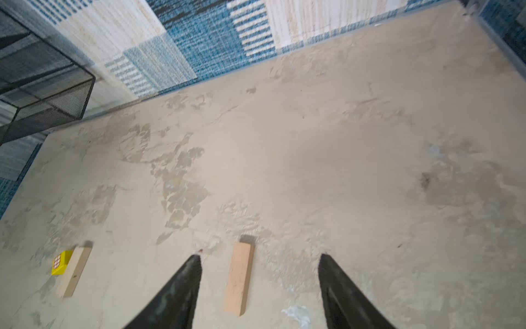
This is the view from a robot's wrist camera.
Operator: How wide is the plain pale plank located at (236, 294), for grasping purposes?
Robot: about 3 centimetres
Operator: Could you estimate how far the plain pale plank located at (236, 294) is from the camera?
Robot: about 24 centimetres
